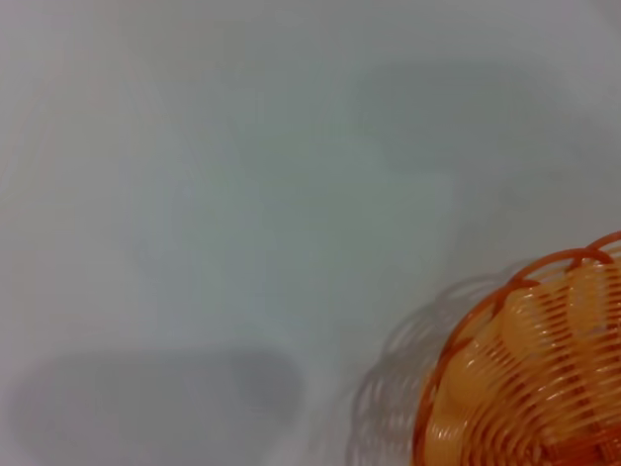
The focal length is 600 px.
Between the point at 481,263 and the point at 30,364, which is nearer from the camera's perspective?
the point at 30,364

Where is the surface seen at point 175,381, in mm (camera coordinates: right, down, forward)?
(-54, 59, 239)

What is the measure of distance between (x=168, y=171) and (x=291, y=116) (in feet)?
0.213

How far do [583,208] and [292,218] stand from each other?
0.138m

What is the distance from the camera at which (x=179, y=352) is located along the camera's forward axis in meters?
0.243

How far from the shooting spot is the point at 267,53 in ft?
1.005

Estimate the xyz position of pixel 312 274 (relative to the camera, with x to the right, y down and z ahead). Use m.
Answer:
(0.001, 0.018, 0.262)

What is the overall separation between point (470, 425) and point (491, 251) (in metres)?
0.082

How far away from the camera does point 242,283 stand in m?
0.258

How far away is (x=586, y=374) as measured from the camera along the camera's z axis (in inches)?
9.41

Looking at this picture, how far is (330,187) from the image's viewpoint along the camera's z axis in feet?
0.918

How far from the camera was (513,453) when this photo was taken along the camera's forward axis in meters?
0.229

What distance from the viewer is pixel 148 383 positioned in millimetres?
238

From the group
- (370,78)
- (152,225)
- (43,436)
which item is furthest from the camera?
(370,78)

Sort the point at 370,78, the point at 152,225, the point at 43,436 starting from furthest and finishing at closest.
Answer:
the point at 370,78 > the point at 152,225 > the point at 43,436

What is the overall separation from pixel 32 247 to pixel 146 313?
0.057m

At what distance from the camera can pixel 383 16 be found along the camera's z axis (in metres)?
0.322

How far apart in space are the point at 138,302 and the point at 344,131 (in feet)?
0.410

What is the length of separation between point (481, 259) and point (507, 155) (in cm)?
5.8

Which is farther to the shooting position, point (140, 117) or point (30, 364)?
point (140, 117)

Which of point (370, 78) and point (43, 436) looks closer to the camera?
point (43, 436)

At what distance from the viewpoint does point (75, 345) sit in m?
0.241

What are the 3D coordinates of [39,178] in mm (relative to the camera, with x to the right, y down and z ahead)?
(-120, -24, 268)
